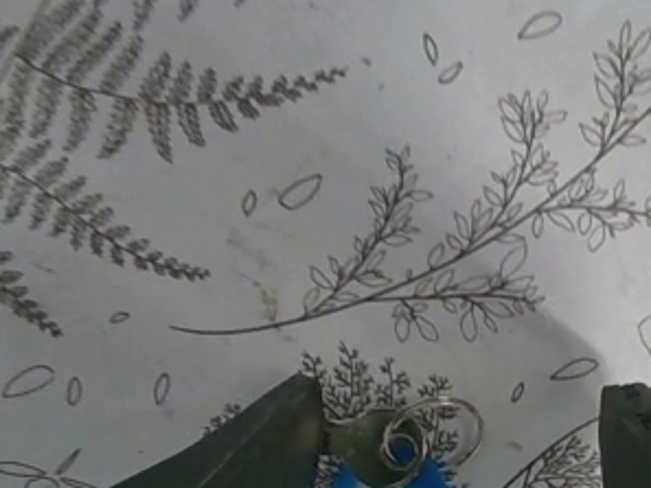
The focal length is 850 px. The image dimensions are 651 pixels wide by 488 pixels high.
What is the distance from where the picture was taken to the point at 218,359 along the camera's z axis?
159 millimetres

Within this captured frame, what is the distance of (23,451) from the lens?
0.164 meters

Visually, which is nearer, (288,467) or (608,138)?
(288,467)

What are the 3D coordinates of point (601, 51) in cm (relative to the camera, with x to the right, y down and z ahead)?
(4.9, -3.5, 14.8)

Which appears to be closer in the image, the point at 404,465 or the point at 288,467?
the point at 288,467

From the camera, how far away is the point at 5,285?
0.162 m

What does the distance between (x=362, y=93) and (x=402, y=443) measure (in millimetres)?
64

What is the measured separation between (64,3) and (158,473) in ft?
0.303

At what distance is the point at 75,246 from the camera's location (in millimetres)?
161

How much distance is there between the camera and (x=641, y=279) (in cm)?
15.0

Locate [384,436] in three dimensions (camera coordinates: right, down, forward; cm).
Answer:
(1.1, 3.5, 15.5)

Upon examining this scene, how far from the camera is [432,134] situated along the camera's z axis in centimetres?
15.2

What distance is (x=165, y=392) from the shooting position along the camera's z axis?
0.160 meters

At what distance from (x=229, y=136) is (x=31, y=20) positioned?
39mm

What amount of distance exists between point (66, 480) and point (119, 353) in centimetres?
2.6

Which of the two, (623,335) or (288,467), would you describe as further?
(623,335)

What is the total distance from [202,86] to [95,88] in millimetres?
18

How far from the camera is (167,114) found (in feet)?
0.516

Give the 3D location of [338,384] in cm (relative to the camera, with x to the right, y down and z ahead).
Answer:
(0.3, 2.6, 15.7)

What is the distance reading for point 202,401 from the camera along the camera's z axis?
16.0 centimetres

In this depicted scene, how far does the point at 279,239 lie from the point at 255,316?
15 mm
